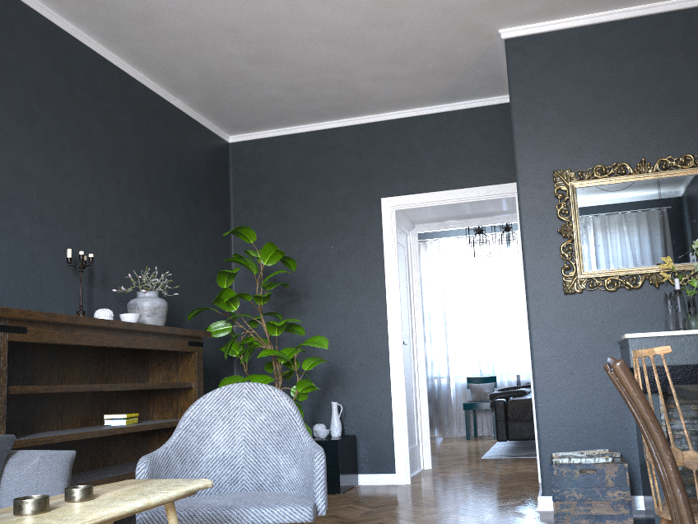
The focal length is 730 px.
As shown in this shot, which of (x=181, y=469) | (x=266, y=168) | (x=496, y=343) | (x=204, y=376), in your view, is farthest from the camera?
(x=496, y=343)

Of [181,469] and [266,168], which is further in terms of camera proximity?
[266,168]

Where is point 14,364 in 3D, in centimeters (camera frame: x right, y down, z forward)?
(-168, 51, 367)

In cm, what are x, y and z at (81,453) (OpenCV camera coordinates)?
(-150, 107, 410)

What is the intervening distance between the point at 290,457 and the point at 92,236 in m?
2.41

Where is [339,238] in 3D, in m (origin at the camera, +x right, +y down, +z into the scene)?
(-0.08, -0.20, 6.08)

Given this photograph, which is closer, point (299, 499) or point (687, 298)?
point (299, 499)

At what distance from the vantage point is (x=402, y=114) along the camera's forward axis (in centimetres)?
607

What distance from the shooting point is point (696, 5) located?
442 centimetres

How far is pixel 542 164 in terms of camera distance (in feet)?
15.0

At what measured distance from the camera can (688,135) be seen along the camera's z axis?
4340 millimetres

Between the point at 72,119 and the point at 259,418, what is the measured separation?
99.5 inches

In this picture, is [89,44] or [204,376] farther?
[204,376]

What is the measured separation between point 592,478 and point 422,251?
698 centimetres

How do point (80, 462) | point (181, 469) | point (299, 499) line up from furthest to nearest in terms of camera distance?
point (80, 462)
point (181, 469)
point (299, 499)

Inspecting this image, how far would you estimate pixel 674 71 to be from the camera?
442 centimetres

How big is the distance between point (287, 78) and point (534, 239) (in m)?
2.16

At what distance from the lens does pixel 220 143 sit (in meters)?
6.33

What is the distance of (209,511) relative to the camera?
2.36m

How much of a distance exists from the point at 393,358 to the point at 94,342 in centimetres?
267

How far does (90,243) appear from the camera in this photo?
14.6 ft

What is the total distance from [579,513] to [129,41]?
12.6 feet

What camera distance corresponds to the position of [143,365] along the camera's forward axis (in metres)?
4.79
